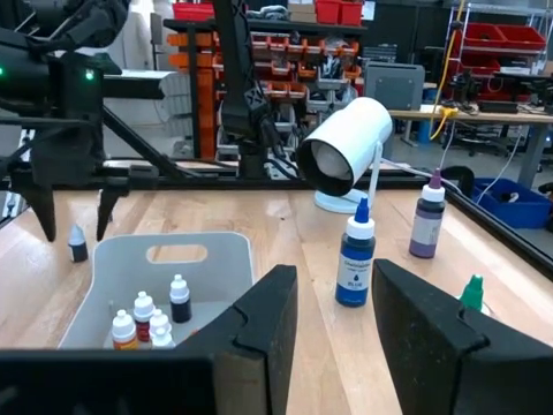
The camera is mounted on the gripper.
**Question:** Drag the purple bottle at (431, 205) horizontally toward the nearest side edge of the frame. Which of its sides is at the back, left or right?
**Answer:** left

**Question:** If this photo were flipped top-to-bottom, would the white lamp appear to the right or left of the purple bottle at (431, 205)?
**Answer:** left

